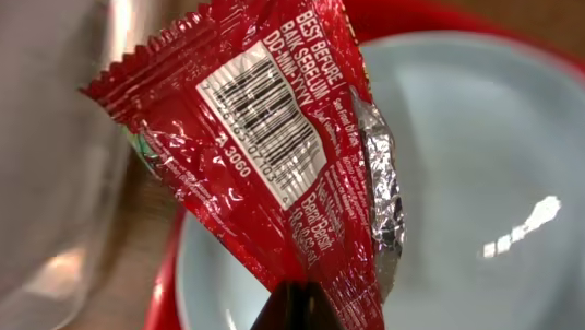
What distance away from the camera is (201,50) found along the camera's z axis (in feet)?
0.266

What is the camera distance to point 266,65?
85mm

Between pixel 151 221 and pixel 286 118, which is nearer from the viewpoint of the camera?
pixel 286 118

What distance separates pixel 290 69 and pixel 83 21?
0.309 feet

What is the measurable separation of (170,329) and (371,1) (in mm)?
155

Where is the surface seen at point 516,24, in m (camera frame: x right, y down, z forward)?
(0.087, -0.054, 0.135)

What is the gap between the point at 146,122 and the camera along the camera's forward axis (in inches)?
3.17

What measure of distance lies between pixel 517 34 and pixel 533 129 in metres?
0.037

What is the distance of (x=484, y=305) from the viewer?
15.6cm

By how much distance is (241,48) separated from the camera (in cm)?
8.3

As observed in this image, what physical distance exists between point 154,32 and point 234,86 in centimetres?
6.9

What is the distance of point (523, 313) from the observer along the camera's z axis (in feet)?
0.511

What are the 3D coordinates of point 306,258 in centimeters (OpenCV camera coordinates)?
(0.3, 2.4, 9.0)

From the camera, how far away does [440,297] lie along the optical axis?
15.6 cm

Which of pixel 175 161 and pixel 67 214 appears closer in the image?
pixel 175 161

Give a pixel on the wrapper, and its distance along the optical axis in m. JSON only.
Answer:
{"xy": [278, 151], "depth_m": 0.087}

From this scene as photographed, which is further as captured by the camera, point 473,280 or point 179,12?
point 473,280

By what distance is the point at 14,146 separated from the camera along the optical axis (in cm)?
14.2
